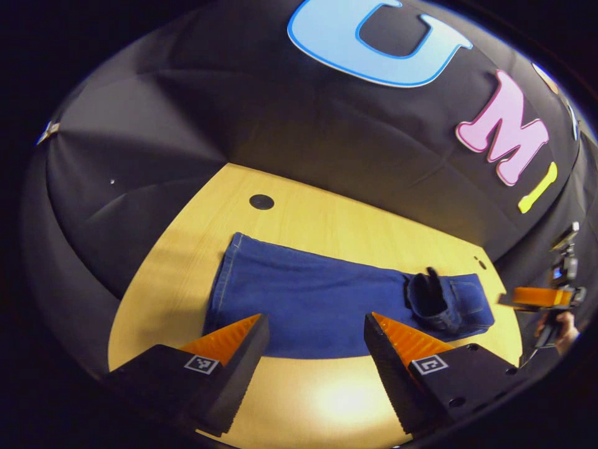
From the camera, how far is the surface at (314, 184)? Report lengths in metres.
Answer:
roughly 0.525 m
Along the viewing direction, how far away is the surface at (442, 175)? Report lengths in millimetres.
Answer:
roughly 391 mm
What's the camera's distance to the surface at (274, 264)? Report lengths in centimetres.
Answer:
roughly 33.5 cm
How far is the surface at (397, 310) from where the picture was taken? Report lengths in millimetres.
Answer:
roughly 315 mm
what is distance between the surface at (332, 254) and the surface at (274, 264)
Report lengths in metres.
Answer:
roughly 0.121 m
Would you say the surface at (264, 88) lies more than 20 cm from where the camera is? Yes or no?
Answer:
yes
